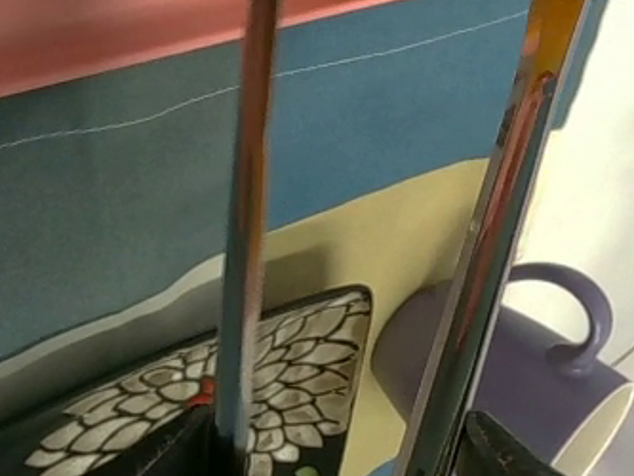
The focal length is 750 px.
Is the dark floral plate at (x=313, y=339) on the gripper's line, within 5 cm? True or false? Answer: False.
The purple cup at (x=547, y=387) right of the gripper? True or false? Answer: True.
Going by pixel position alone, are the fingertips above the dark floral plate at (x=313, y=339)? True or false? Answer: False.
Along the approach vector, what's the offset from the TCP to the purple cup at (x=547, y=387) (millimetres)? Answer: 96 mm.
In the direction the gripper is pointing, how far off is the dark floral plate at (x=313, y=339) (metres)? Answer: 0.10 m.
